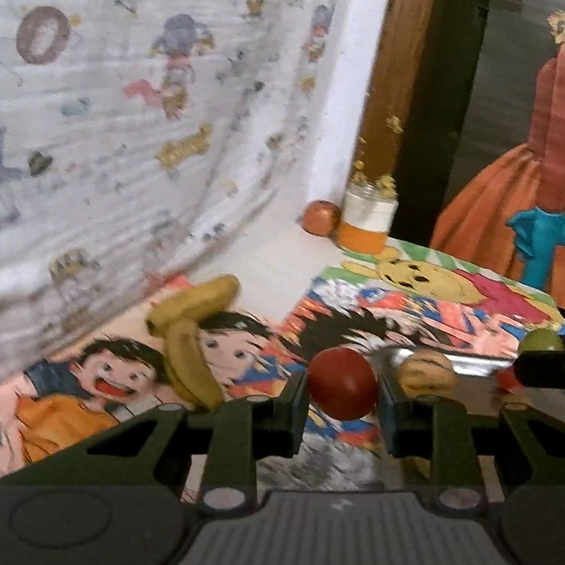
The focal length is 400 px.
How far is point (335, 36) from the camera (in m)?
0.597
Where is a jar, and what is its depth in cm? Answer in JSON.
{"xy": [366, 218], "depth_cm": 62.1}
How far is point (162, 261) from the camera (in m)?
0.343
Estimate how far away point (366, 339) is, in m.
0.410
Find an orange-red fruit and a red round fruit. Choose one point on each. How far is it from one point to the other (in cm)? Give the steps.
Orange-red fruit: at (321, 216), depth ≈ 67.1 cm
Red round fruit: at (341, 381), depth ≈ 14.4 cm
Gap in the image plane ≈ 15.4 cm
Depth gap = 67.1 - 14.4 = 52.7 cm
Straight-line distance = sqrt(gap in the image plane^2 + depth gap^2) = sqrt(15.4^2 + 52.7^2) = 54.9 cm
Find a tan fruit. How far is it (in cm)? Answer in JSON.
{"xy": [427, 372], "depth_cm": 29.8}
